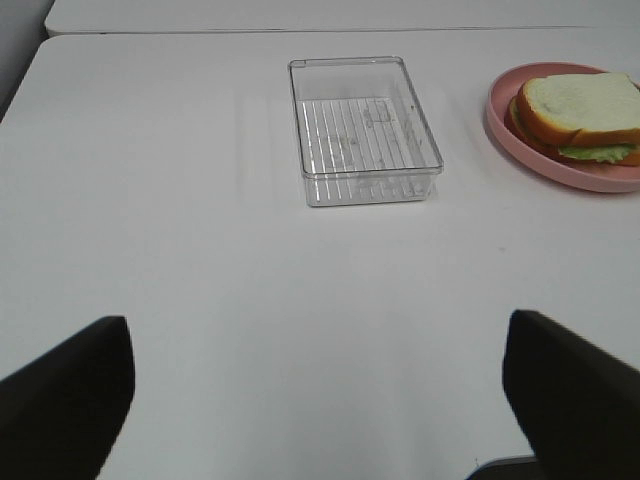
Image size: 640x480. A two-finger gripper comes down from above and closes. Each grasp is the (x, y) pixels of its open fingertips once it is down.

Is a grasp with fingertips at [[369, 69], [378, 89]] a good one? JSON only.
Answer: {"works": true}

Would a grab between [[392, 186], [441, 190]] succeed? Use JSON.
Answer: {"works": false, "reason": "finger_hits_object"}

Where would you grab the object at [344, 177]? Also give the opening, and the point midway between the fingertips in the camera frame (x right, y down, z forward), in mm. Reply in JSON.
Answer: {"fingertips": [[391, 132], [439, 137]], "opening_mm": 50, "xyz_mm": [104, -89, 526]}

